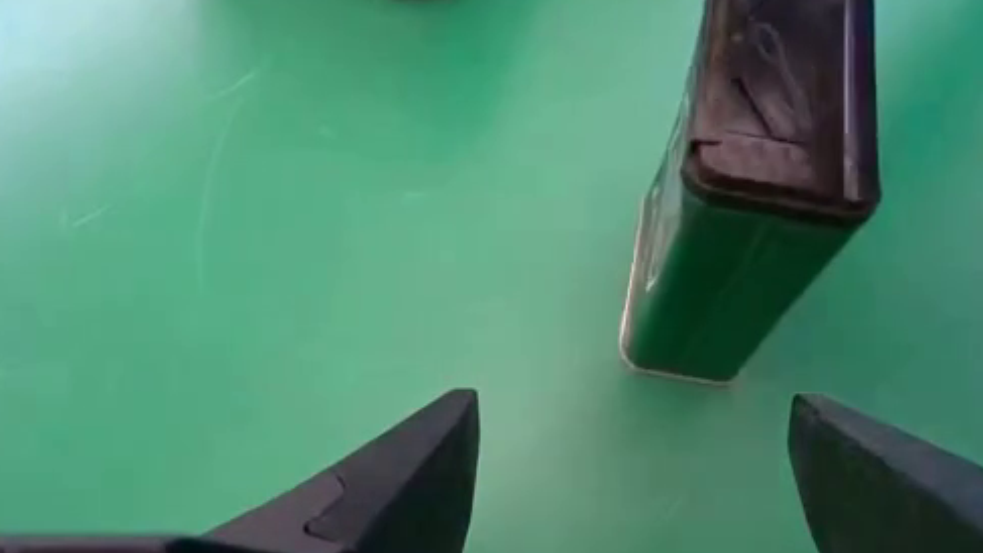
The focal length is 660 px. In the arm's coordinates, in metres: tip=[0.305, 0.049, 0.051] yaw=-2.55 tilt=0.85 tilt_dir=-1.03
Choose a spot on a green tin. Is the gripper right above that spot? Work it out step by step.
Green tin: pixel (761, 198)
Spot straight below the gripper: (586, 501)
Gap right in the image ≈ 0.020 m
Gap up in the image ≈ 0.029 m
Image right, in the arm's axes = (cos(yaw), sin(yaw)) = (cos(-2.55), sin(-2.55)) = (-0.830, -0.558)
Image up, in the arm's axes = (-sin(yaw), cos(yaw)) = (0.558, -0.830)
Move = gap right · image right + gap up · image up = 0.020 · (-0.830, -0.558) + 0.029 · (0.558, -0.830) = (0.000, -0.035) m
New position = tip + move = (0.305, 0.049) + (0.000, -0.035) = (0.305, 0.014) m
Distance to move = √(0.000² + (-0.035)²) = 0.035 m
Lined up (within 0.02 m)? 0.035 ≥ 0.02, so no
